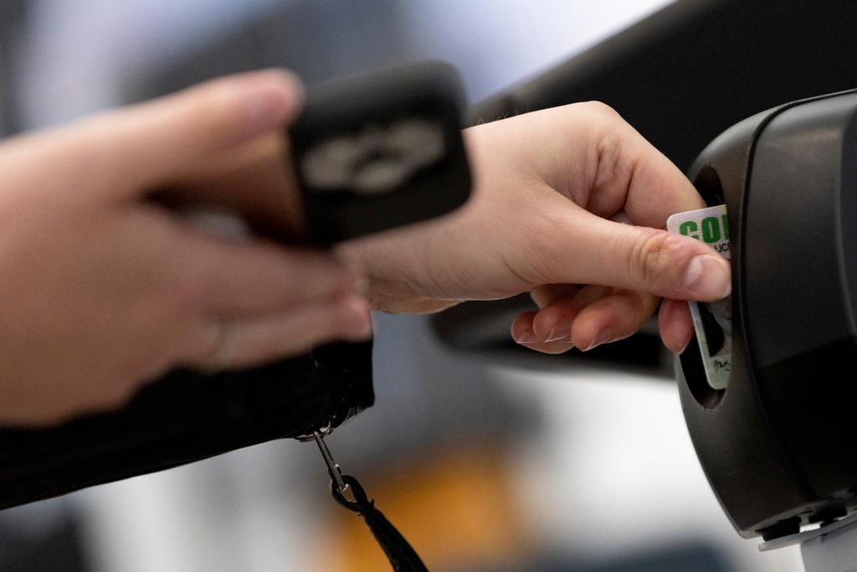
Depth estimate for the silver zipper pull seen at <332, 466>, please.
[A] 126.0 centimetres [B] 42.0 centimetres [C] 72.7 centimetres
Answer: [B]
